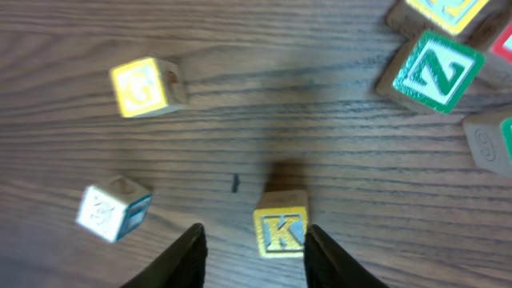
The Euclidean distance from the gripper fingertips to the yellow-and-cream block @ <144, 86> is 0.11 metres.
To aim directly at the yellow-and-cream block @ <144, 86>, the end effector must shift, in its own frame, up.
